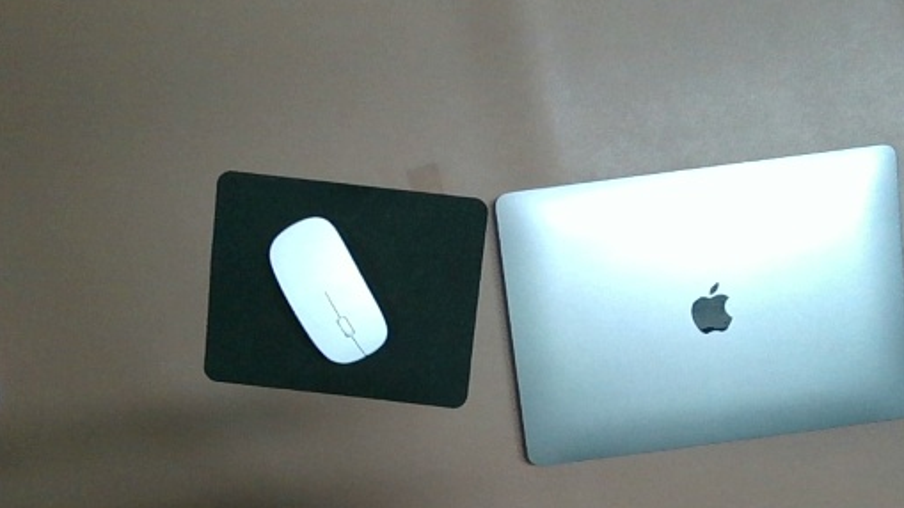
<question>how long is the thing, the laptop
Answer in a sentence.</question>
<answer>The actual length of the laptop is close to 30.1 centimetres.</answer>
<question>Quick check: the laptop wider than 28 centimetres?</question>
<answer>No</answer>
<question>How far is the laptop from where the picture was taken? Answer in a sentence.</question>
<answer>In camera coordinates, the laptop has a depth of 52.2 centimetres.</answer>
